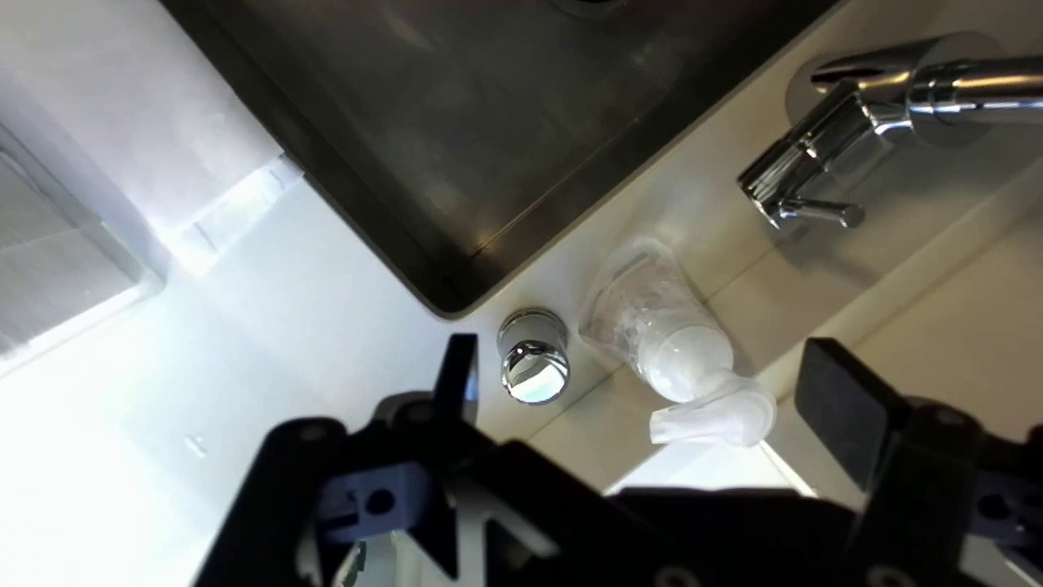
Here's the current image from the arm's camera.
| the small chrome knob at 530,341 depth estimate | 14 in |
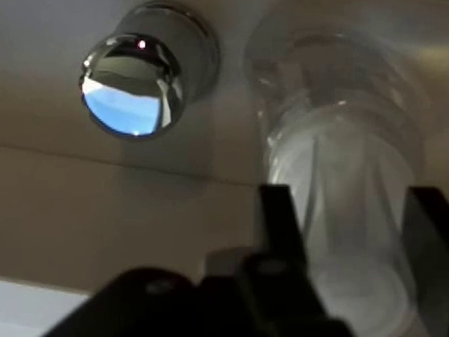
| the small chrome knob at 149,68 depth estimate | 11 in |
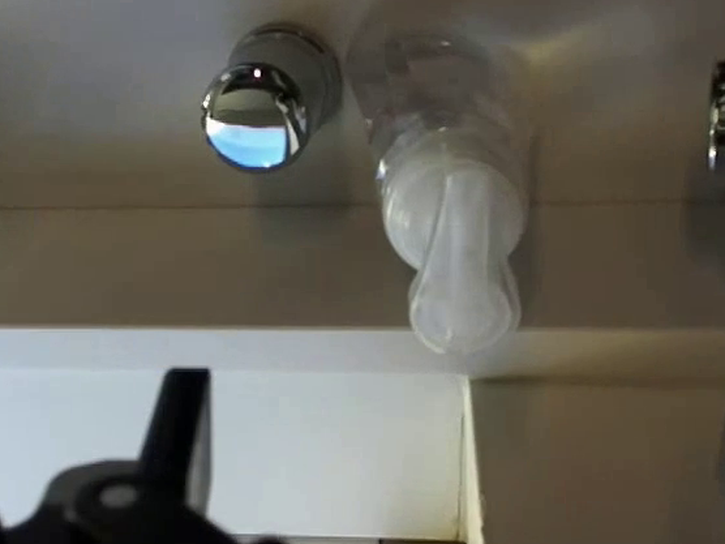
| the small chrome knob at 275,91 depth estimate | 13 in |
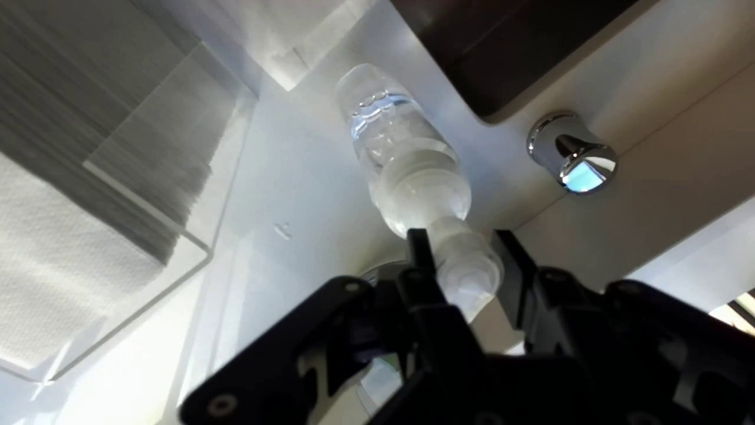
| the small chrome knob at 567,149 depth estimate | 12 in |
